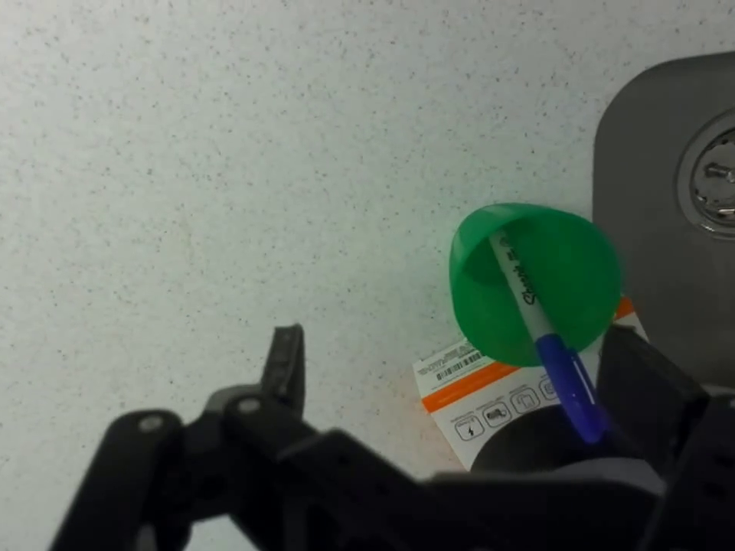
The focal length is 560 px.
Operator: Of the slim marker at (x=540, y=330) and pixel (x=36, y=467), which lies nearer to the camera? Use a full sentence.
Robot: Comparing the slim marker at (x=540, y=330) and pixel (x=36, y=467), the smaller distance from the camera belongs to the slim marker at (x=540, y=330).
Operator: Give me the depth of pixel (x=225, y=27). Answer in inches. Tell me briefly.
Robot: Pixel (x=225, y=27) lies at roughly 11.8 inches from the camera.
Operator: How far back from the lens is pixel (x=345, y=254)? Answer in inches. Tell me briefly.
Robot: Measured from the camera, pixel (x=345, y=254) is 13.5 inches away.
Operator: distance camera pixel (x=31, y=42)
Answer in inches. Tell me briefly.
Robot: Measured from the camera, pixel (x=31, y=42) is 11.7 inches away.
